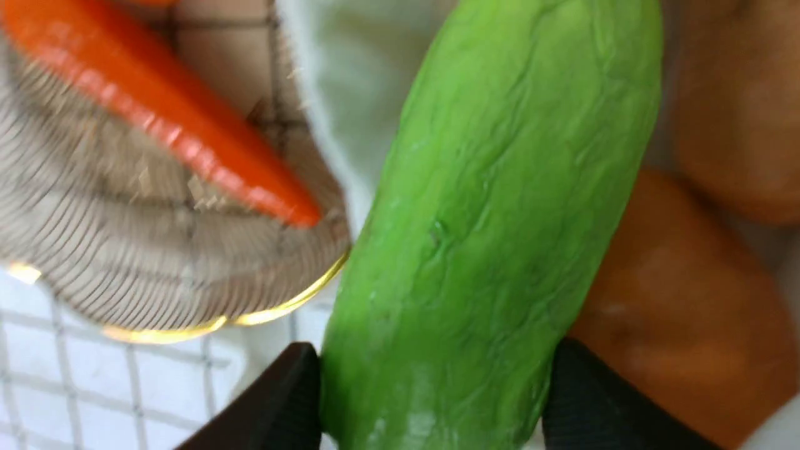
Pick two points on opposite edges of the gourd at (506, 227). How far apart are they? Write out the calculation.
Physical size ≈ 4.0 cm
Endpoints: (380, 182), (600, 262)
Size in the image = √((600 - 380)² + (262 - 182)²) = 234 px
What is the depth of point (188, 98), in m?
0.20
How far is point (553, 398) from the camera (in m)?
0.10
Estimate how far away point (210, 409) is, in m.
0.26
